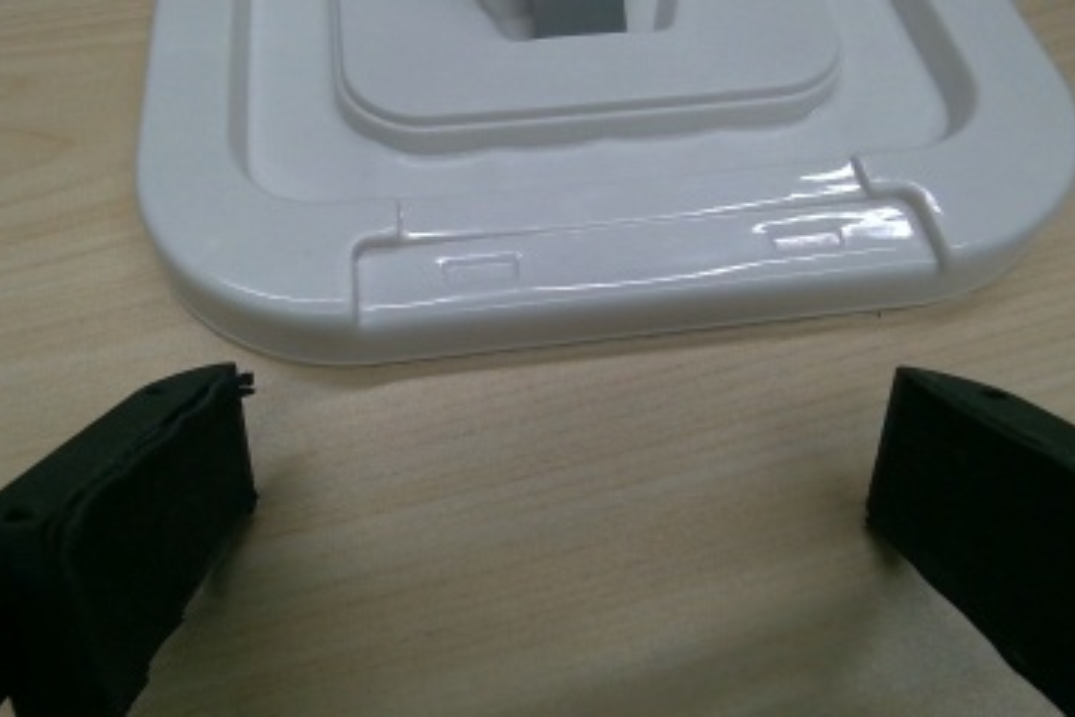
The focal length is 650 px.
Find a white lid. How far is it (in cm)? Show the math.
Pixel: (437, 186)
Endpoints: (138, 180), (1070, 180)
Span in the image = 1070 - 138 = 932 px
Physical span ≈ 15.7 cm
Distance = focal length × physical span / span in the image = 650 × 15.7 / 932 = 10.9 cm
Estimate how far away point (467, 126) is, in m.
0.117
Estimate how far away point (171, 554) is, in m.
0.068
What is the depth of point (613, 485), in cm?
9.8
